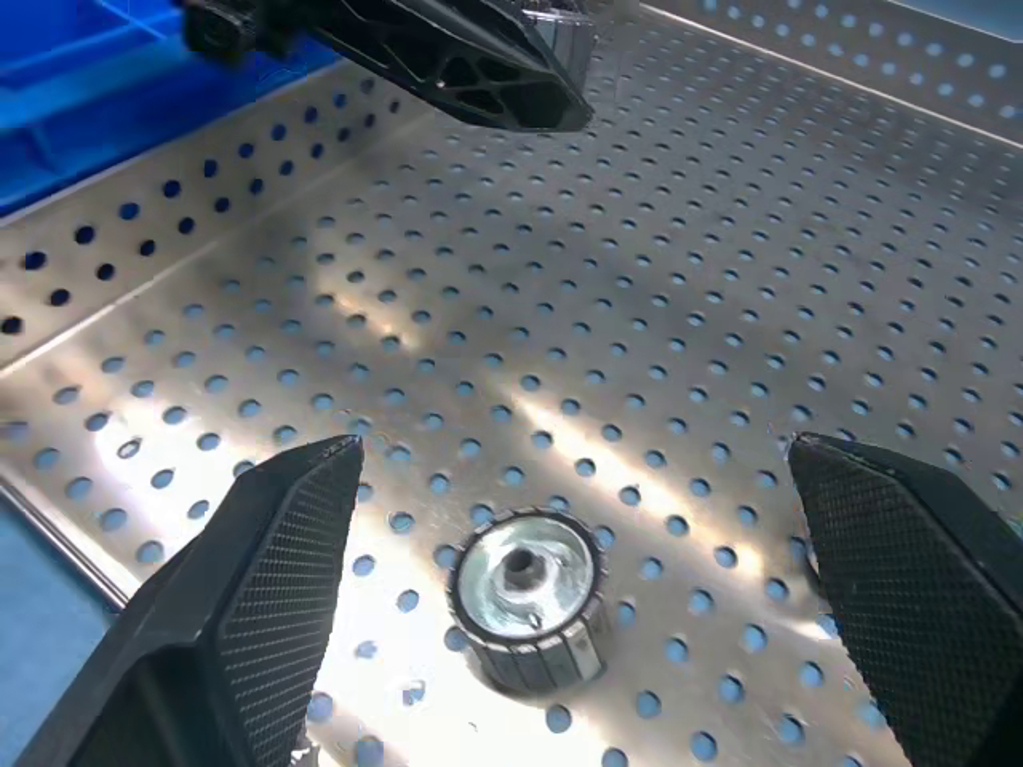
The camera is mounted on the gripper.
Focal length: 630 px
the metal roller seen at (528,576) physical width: 3.7 centimetres
